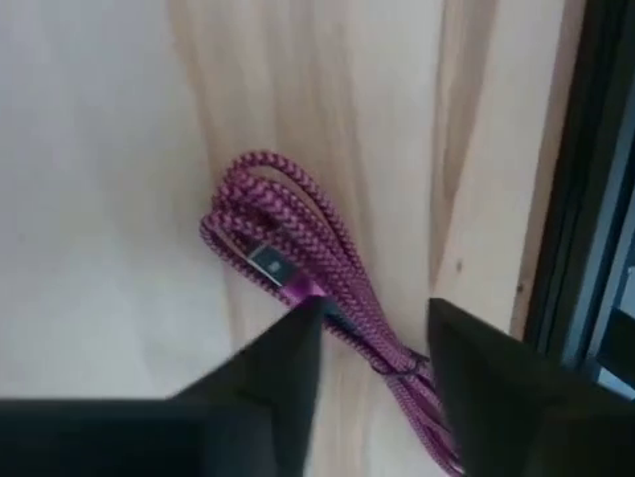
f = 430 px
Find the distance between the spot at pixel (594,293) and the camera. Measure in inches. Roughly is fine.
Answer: 6
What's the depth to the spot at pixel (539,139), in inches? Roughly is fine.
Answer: 5
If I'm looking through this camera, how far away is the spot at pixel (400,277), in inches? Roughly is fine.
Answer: 6
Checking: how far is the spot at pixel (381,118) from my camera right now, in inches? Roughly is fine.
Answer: 5
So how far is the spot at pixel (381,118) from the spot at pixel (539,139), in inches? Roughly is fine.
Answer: 2
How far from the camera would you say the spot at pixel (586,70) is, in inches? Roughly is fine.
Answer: 5
